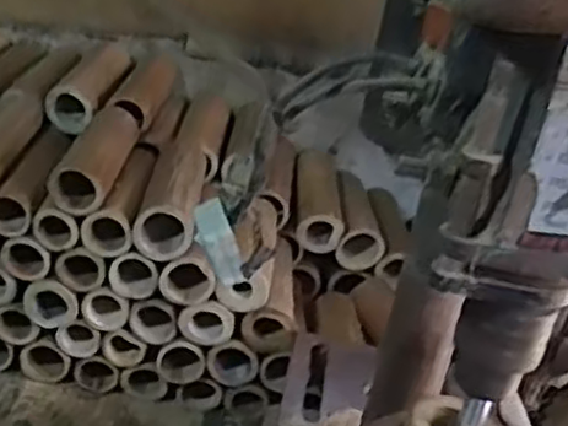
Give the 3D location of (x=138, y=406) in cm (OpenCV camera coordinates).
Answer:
(-16.4, 21.6, 87.0)

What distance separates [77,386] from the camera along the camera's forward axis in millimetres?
872

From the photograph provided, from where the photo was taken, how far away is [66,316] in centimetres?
82.2

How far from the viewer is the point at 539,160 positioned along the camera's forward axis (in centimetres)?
36.2

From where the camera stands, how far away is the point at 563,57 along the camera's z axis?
0.345 meters

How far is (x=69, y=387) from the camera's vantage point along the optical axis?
2.849 ft

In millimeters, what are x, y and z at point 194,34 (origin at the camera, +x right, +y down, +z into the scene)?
(-126, -236, 1093)

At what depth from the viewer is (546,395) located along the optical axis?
1.023 meters

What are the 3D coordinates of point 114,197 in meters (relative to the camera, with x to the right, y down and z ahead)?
(-0.172, -0.016, 0.794)

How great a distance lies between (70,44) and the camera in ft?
3.509

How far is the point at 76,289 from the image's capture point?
80.8cm

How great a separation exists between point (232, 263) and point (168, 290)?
27.6 cm

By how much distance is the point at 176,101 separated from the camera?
3.523ft
